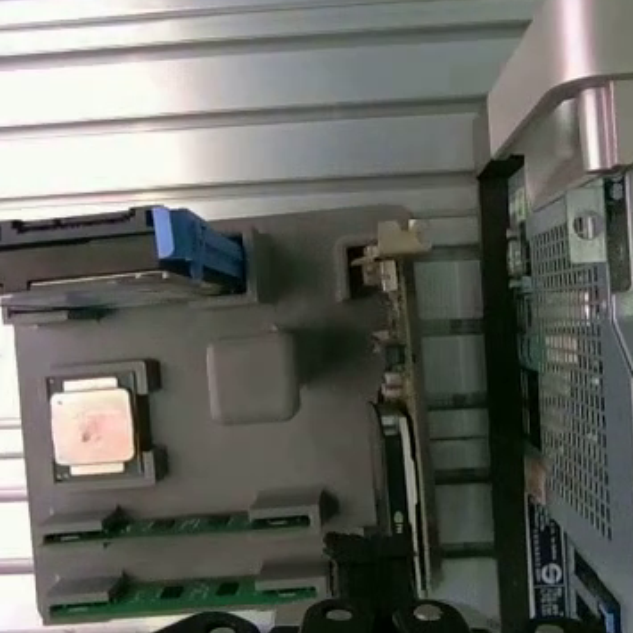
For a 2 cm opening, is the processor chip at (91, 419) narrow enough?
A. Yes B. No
B.
